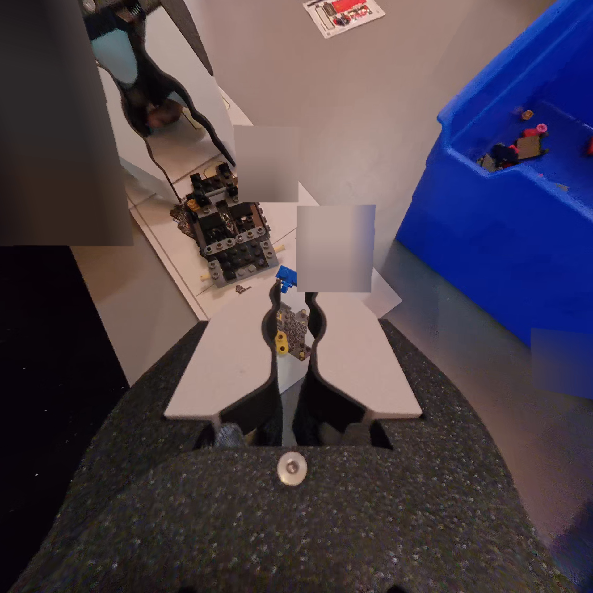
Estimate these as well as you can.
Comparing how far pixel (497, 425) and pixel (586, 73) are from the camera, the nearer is pixel (497, 425).
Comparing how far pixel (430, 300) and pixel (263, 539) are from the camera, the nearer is pixel (263, 539).
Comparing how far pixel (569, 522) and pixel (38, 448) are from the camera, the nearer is pixel (569, 522).
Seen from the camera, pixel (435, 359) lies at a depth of 6.8 in.
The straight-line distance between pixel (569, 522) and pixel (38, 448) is 13.5 in.
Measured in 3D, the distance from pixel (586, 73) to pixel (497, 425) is 10.5 in.
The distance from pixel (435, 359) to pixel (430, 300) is 1.6 in.
